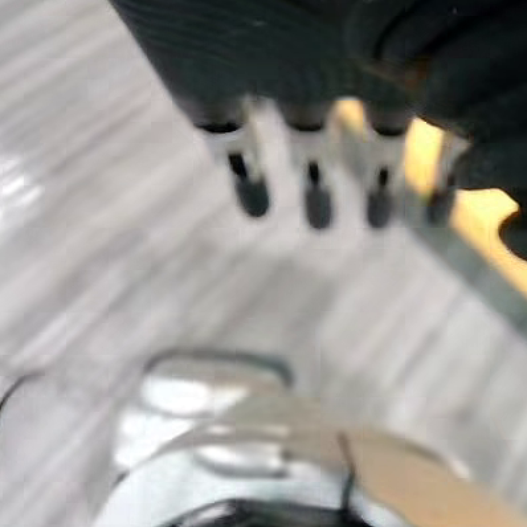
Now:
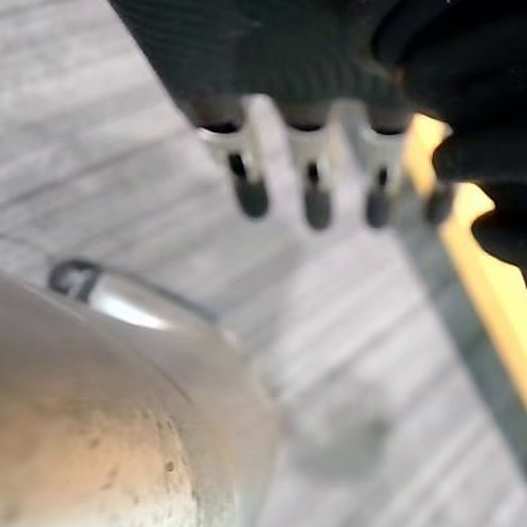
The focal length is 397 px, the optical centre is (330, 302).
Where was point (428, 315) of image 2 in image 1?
[470, 301]
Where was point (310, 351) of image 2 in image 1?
[373, 366]
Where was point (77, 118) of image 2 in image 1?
[130, 239]
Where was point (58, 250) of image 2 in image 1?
[148, 348]
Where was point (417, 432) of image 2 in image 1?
[497, 409]
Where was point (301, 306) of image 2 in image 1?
[353, 329]
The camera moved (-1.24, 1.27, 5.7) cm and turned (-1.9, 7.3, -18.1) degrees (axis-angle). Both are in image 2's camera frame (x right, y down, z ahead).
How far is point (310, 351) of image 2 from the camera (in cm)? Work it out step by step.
Match in image 1: (373, 366)
Lens distortion: small
Without the rotation = (373, 366) rotated by (1.9, -7.3, 18.1) degrees = (303, 355)
Disparity in x = 303 - 310 = -7 px, too small to triangulate
Estimated depth ≈ 54.9 cm
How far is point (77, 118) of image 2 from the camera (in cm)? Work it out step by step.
Match in image 1: (130, 239)
Lens distortion: small
Without the rotation = (130, 239) rotated by (1.9, -7.3, 18.1) degrees = (96, 148)
Disparity in y = 148 - 118 = 30 px
Pixels from centre = 148 - 302 = -154 px
Depth = (focal length · move down - pixels from centre · move ahead) / disparity = (397 · 1.27 - (-154) · 5.7) / 30 = (504.19 - (-877.8)) / 30 = 1381.99 / 30 = 46.1 cm
